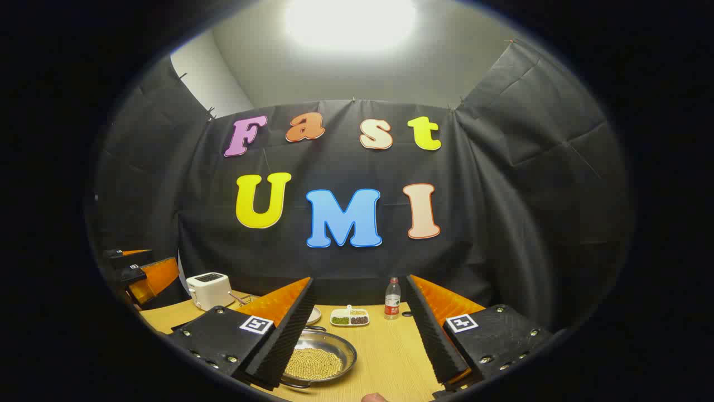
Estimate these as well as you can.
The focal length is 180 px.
**Which is closer to the camera if you compare the divided dish near <350, 317> and pixel <304, 214>?**
the divided dish near <350, 317>

**Which is closer to the camera if you compare pixel <472, 290> and pixel <464, 153>?**
pixel <472, 290>

**Which is closer to the camera if you compare pixel <305, 147> and pixel <477, 200>?**
pixel <477, 200>

**Depth to pixel <295, 237>, please. Don't use digits.**
eight hundred six millimetres

**Can you tell how far pixel <438, 191> is from the camera? Don't use digits.**
eight hundred sixty-eight millimetres

**Tell me the distance between the divided dish near <350, 317> and pixel <472, 290>. Don't use digits.**
six hundred fifty-seven millimetres

